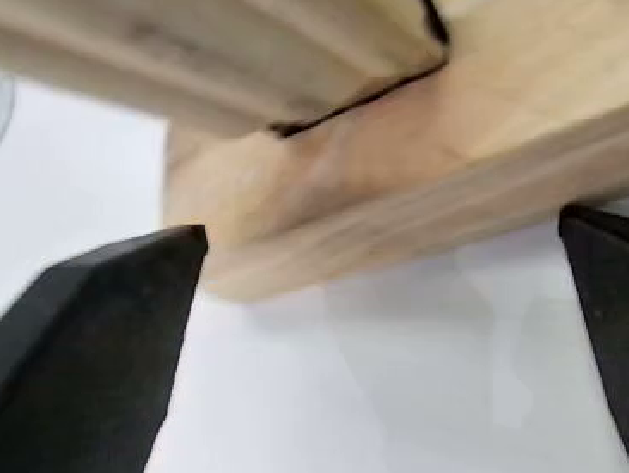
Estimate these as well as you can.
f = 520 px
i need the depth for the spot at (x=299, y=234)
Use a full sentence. The distance from the camera to the spot at (x=299, y=234) is 10.6 cm.
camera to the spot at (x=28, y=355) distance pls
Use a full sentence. The spot at (x=28, y=355) sits 5.8 cm from the camera.
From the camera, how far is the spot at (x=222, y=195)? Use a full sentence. In camera coordinates, the spot at (x=222, y=195) has a depth of 12.3 cm.
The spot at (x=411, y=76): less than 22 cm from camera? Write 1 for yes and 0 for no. 1
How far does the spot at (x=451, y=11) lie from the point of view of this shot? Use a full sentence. Along the camera's viewing axis, the spot at (x=451, y=11) is 9.5 cm out.
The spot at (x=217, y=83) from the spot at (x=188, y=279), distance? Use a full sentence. The actual distance between the spot at (x=217, y=83) and the spot at (x=188, y=279) is close to 3.3 cm.
